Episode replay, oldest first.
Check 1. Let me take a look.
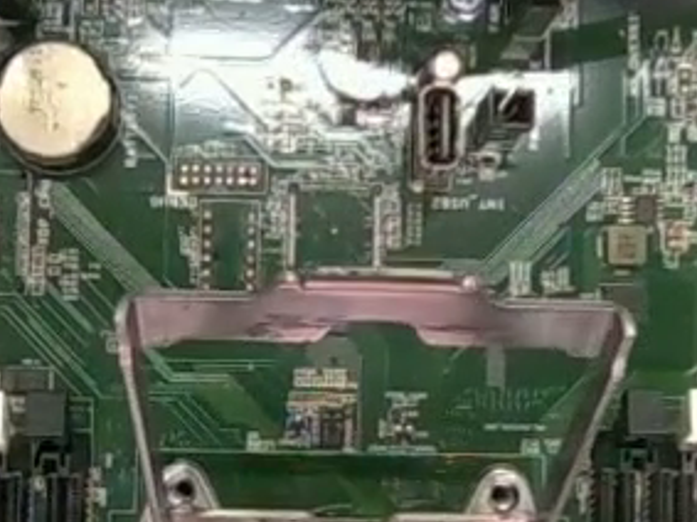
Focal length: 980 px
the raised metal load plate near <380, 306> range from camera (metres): 0.174
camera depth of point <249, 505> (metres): 0.166
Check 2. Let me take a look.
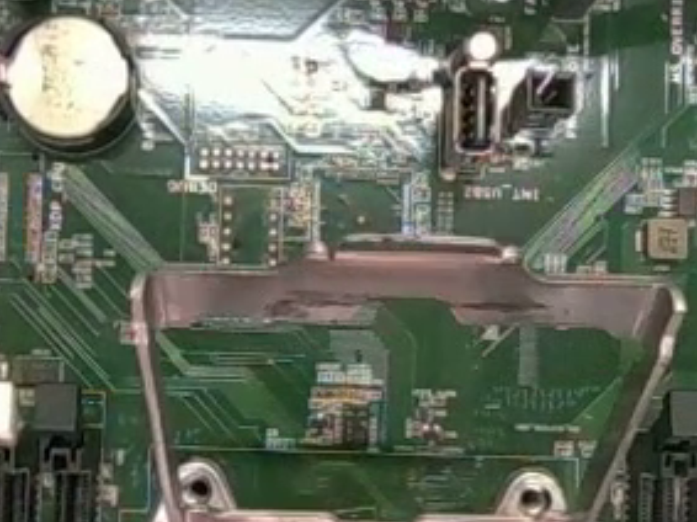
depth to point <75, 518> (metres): 0.155
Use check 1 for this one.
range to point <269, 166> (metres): 0.175
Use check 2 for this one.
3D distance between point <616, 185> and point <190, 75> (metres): 0.074
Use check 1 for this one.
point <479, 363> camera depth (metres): 0.173
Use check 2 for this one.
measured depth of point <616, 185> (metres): 0.170
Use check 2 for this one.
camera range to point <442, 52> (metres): 0.172
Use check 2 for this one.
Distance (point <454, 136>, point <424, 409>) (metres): 0.045
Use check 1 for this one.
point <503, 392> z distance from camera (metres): 0.172
